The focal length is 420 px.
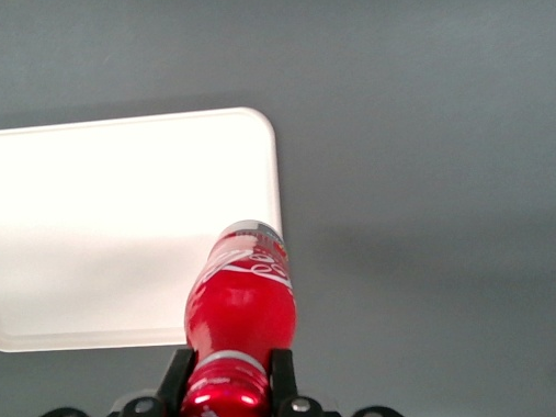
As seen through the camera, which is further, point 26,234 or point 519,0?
point 26,234

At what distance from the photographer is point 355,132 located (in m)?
0.47

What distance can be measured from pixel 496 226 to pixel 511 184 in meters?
0.05

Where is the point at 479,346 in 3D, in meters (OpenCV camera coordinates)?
(0.244, 0.167, 0.515)

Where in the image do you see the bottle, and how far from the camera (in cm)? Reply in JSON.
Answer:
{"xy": [238, 305], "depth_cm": 16.6}

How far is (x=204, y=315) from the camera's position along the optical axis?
0.17 meters

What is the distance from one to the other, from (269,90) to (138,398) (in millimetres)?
389

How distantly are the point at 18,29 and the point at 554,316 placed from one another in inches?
26.99

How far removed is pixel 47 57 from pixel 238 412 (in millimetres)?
461

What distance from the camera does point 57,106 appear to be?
1.491 ft

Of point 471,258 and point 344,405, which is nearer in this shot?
point 471,258

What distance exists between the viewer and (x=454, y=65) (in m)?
0.46

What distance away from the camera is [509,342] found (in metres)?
0.52

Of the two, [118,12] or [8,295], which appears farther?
[8,295]

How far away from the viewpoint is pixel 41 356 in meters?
0.51

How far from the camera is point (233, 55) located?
0.45 m

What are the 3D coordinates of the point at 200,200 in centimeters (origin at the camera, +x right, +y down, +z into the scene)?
(-8.8, -0.9, 47.5)

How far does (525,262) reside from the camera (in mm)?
496
